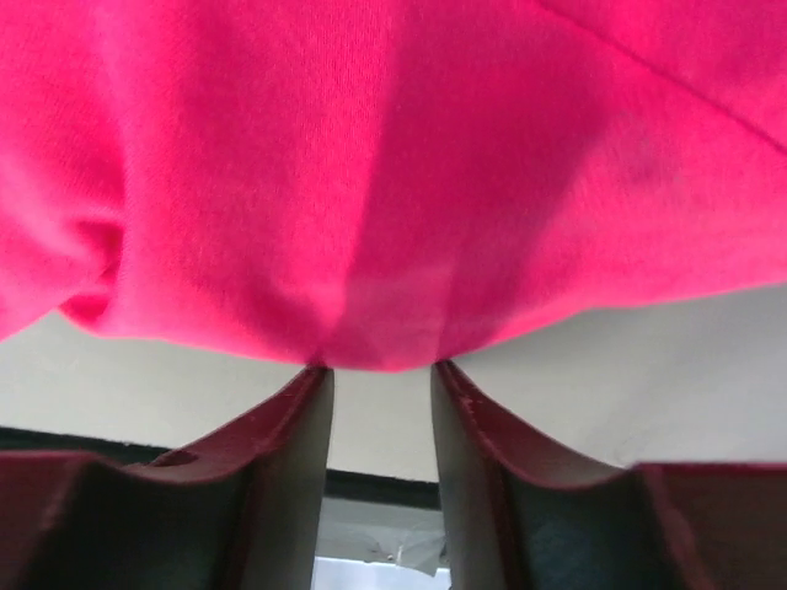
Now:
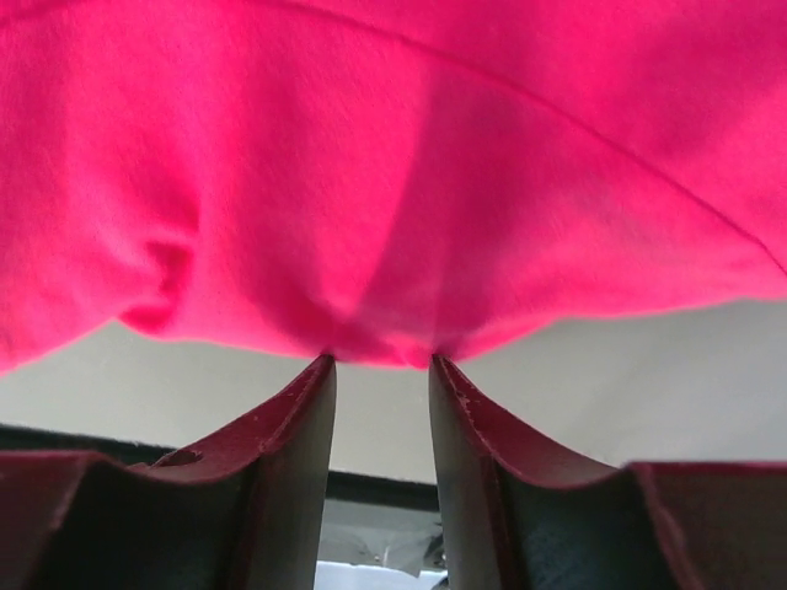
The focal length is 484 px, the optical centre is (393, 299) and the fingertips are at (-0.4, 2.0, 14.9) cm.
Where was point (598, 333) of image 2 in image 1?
[628, 323]
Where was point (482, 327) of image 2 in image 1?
[488, 320]
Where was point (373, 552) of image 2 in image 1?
[385, 551]
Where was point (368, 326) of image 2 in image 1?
[356, 319]
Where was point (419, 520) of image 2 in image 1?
[433, 519]
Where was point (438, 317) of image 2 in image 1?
[436, 313]
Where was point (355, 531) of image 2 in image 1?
[366, 530]
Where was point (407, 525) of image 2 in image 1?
[420, 524]
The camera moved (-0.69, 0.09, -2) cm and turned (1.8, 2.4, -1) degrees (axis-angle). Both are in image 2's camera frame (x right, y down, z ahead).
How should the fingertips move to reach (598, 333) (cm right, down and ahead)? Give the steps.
Same point in image 1: (628, 323)
Lens distortion: small
With the camera's turn undone = (628, 323) rotated by (-1.8, -2.4, 1) degrees = (603, 342)
Disparity in y = 342 - 333 = 9 px, too small to triangulate
Estimated depth: about 15.5 cm
Right of the camera = (x - centre x) * depth / focal length = (598 - 393) * 15.5 / 484 = 6.6 cm
Down from the camera = (y - centre y) * depth / focal length = (333 - 299) * 15.5 / 484 = 1.1 cm
Offset = (right, down, depth) - fingertips = (6.6, 1.1, 15.5) - (-0.4, 2.0, 14.9) = (7.0, -0.9, 0.6) cm
Between the fingers? no
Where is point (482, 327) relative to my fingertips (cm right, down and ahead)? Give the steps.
Same point in image 1: (488, 320)
Lens distortion: small
With the camera's turn undone = (488, 320) rotated by (-1.8, -2.4, 1) degrees = (467, 337)
Disparity in x = 467 - 482 = -15 px
Pixels from centre = 467 - 393 = 74 px
Depth = (focal length * move right - pixels from centre * move ahead) / disparity = (484 * (-0.69) - 74 * (-2)) / (-15) = (-333.96 - (-148)) / (-15) = -185.96 / (-15) = 12.4 cm
Right of the camera = (x - centre x) * depth / focal length = (482 - 393) * 12.4 / 484 = 2.3 cm
Down from the camera = (y - centre y) * depth / focal length = (327 - 299) * 12.4 / 484 = 0.7 cm
Offset = (right, down, depth) - fingertips = (2.3, 0.7, 12.4) - (-0.4, 2.0, 14.9) = (2.7, -1.3, -2.5) cm
Between the fingers? no
